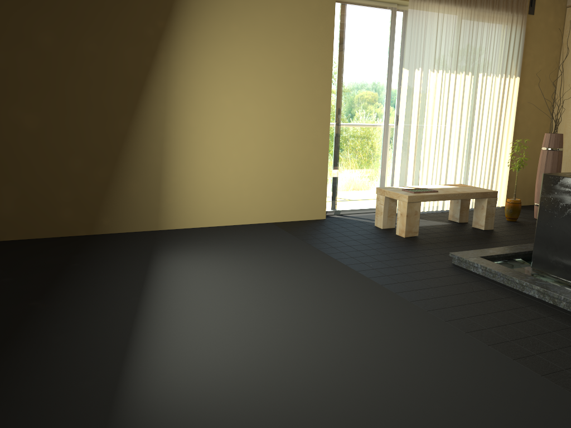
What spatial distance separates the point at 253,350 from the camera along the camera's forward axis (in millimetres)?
2366

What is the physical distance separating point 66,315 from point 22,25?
2.50 meters

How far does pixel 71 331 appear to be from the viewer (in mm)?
2511

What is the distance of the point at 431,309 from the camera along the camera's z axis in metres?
2.94

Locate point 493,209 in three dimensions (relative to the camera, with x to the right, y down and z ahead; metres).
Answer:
(2.11, 0.03, 5.01)

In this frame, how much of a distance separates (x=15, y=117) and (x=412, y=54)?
3918 mm

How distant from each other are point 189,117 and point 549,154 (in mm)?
3938

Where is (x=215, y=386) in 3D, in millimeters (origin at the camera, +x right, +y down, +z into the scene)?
(-290, 747, 2050)

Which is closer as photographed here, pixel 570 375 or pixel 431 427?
pixel 431 427

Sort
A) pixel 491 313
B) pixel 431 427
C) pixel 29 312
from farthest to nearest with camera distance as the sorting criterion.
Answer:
pixel 491 313 > pixel 29 312 > pixel 431 427

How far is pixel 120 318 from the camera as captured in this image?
2681 millimetres

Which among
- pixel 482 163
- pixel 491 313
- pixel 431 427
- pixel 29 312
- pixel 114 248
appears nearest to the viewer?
pixel 431 427

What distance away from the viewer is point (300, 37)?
190 inches

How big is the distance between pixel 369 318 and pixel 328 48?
3129 millimetres

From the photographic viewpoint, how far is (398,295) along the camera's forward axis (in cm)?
314

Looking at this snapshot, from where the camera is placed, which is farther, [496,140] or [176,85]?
[496,140]

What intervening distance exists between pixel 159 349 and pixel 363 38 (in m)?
4.12

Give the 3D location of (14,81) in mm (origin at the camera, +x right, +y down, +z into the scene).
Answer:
(-2161, -999, 3938)

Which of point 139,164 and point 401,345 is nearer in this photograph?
point 401,345

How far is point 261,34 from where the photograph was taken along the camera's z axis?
15.3ft

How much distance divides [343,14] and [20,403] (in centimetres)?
457

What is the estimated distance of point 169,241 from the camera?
13.9ft

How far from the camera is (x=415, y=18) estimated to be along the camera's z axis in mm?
5277
